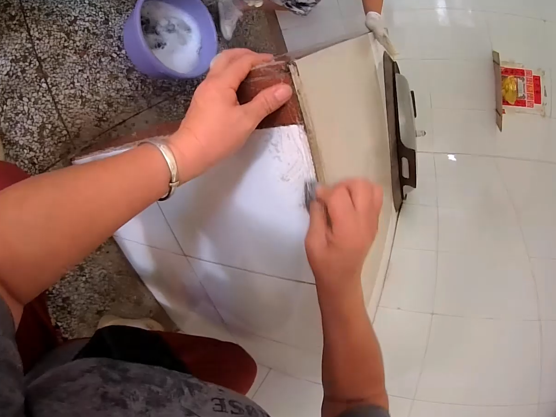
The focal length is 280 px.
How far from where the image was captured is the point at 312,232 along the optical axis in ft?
0.990

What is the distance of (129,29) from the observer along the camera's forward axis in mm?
630

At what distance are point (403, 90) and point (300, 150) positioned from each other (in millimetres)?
910

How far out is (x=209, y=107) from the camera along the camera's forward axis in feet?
0.775

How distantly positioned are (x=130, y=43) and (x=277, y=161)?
2.319 ft

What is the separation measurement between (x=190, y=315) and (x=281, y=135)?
2.300 feet

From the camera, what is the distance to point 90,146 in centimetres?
64.3

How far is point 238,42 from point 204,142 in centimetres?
124.6

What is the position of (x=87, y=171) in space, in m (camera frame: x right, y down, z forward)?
(-0.140, -0.028, 0.174)

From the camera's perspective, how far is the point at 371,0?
774 millimetres

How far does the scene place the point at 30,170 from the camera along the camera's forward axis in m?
0.478

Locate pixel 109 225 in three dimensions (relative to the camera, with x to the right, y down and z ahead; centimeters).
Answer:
(-12.8, 1.3, 18.7)

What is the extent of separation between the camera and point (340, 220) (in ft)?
0.895

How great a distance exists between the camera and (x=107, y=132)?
0.694 metres

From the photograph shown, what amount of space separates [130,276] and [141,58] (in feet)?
2.253

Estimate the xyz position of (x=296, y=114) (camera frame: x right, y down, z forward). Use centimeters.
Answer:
(2.1, -9.5, 27.8)

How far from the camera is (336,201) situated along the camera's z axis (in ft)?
0.894

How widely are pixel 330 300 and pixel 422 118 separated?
1.586 m
